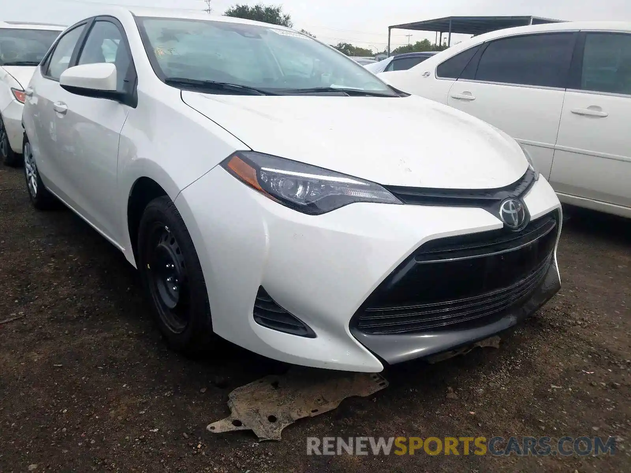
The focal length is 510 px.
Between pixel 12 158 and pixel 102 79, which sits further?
pixel 12 158

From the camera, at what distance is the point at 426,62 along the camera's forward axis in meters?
4.71

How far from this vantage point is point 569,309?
272 cm

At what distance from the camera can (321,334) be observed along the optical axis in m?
1.71

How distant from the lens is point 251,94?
7.51 feet

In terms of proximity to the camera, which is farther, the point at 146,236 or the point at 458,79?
the point at 458,79

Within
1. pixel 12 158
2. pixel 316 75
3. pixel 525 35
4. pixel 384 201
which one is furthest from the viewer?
pixel 12 158

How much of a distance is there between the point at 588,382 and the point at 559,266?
135 cm

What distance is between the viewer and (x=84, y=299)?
2.71m

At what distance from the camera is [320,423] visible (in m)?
1.85

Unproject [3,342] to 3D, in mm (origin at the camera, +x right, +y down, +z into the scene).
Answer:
(-1407, 478, 2316)

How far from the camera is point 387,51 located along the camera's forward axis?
826 inches

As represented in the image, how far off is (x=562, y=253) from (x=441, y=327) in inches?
83.5

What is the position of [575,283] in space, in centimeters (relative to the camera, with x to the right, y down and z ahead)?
(154, 28, 305)

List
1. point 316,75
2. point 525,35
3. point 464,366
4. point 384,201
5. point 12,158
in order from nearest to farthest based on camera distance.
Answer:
point 384,201
point 464,366
point 316,75
point 525,35
point 12,158

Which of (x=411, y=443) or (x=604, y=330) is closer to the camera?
(x=411, y=443)

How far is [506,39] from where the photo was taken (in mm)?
4195

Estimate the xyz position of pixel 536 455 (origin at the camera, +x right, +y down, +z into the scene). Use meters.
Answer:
(0.74, 0.73, 1.72)

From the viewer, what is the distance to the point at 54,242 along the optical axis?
3.52 metres

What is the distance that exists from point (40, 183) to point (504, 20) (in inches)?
664

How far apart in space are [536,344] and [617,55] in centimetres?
239

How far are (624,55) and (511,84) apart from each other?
2.56ft

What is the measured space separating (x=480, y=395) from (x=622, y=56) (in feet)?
9.32
